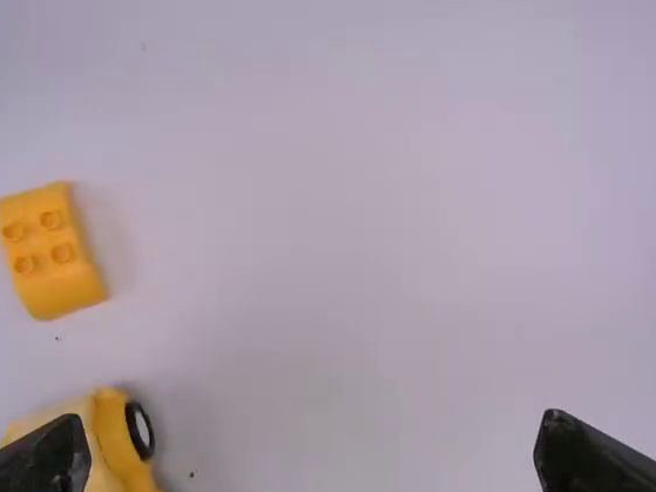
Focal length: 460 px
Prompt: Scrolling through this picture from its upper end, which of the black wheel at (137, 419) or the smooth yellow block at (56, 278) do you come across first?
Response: the smooth yellow block

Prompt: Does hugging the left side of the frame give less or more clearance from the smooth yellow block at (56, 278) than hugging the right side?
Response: less

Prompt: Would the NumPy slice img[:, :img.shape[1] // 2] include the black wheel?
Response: yes

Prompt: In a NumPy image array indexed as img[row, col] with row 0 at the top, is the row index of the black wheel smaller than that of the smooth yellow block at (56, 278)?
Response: no

